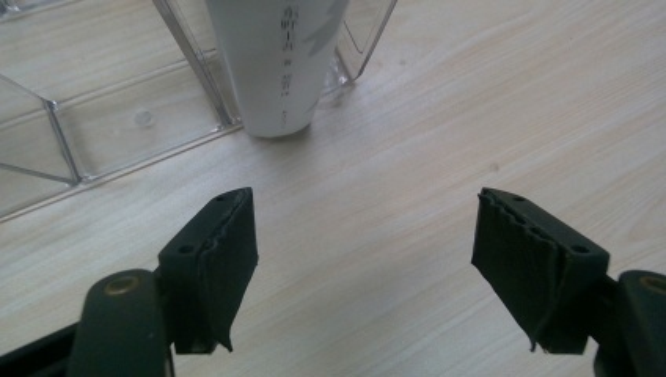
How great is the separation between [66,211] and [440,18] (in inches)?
9.41

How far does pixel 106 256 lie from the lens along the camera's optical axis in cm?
17.2

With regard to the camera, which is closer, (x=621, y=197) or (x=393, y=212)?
(x=393, y=212)

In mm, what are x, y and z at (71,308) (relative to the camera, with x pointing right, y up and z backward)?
(-129, -59, -167)

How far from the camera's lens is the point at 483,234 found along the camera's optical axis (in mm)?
96

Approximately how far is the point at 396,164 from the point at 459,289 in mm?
81

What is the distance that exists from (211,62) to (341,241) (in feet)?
0.407

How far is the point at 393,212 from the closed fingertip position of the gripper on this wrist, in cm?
8.7

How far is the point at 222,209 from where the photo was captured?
0.086m

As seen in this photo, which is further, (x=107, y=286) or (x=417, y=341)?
(x=417, y=341)

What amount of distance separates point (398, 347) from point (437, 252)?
0.189 ft

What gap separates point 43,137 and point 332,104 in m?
0.152

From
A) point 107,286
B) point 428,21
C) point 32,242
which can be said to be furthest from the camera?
point 428,21

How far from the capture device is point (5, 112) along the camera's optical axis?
0.172 metres

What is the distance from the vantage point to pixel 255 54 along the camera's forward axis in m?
0.112

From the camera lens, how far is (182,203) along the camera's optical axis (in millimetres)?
181

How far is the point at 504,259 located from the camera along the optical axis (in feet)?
0.281

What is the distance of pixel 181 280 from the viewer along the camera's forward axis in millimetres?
66

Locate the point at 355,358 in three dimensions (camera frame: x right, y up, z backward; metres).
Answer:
(0.012, -0.092, -0.184)

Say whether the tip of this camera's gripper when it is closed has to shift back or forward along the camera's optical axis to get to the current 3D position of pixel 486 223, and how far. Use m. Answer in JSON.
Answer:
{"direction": "back", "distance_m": 0.020}

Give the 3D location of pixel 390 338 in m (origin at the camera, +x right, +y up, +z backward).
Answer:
(0.031, -0.083, -0.188)

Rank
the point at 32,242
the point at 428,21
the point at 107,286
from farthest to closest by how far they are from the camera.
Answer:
1. the point at 428,21
2. the point at 32,242
3. the point at 107,286

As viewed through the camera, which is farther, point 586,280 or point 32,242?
point 32,242

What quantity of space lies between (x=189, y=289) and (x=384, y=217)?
141 millimetres

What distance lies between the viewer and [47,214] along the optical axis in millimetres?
170

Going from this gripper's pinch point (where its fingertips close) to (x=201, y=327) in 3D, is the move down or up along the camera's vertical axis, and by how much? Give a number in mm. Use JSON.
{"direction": "down", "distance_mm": 21}

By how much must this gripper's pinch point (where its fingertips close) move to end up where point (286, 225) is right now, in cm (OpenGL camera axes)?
(-3.5, -1.3, -7.4)
